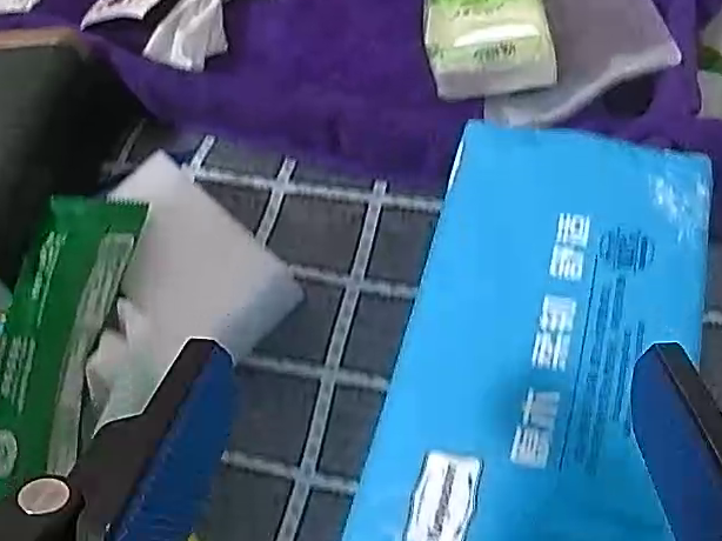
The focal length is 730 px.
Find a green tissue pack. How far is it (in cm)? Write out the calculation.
Location: (487, 26)
Edges: (424, 35), (546, 19)
Size in pixels = √((546 - 424)² + (35 - 19)²) = 123 px
Physical size ≈ 5.5 cm
Distance from the camera = focal length · physical size / size in pixels = 730 · 5.5 / 123 = 32.6 cm
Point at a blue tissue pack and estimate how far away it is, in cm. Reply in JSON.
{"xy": [507, 488], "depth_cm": 17.0}
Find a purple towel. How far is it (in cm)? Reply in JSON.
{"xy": [349, 106], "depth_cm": 28.5}
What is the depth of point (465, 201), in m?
0.231
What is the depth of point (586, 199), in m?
0.224
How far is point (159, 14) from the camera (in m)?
0.355
